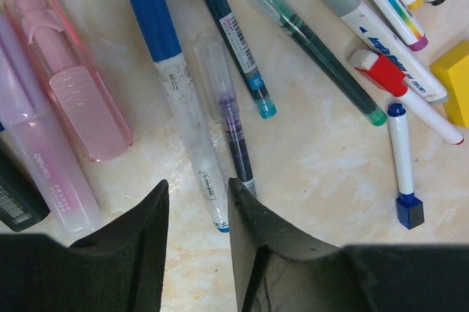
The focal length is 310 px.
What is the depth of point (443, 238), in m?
0.261
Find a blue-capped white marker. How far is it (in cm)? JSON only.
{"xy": [410, 210], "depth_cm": 21.9}
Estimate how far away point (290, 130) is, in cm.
18.6
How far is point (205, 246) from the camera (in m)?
0.212
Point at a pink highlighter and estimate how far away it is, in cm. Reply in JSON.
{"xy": [90, 114], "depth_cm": 14.6}
